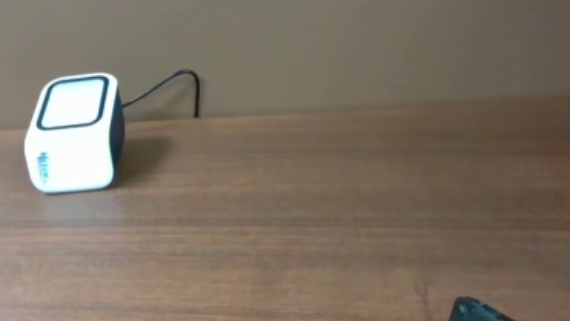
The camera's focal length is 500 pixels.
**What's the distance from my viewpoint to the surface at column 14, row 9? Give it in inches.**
Approximately 22.1 inches.

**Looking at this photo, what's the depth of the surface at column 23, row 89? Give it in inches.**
24.3 inches.

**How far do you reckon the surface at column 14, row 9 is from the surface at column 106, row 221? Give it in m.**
About 0.318 meters, straight-line.

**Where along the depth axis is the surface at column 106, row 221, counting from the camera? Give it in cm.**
44.1 centimeters or so.

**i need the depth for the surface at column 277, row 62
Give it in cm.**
It's roughly 59.7 centimeters from the lens.

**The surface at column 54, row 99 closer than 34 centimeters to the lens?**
no

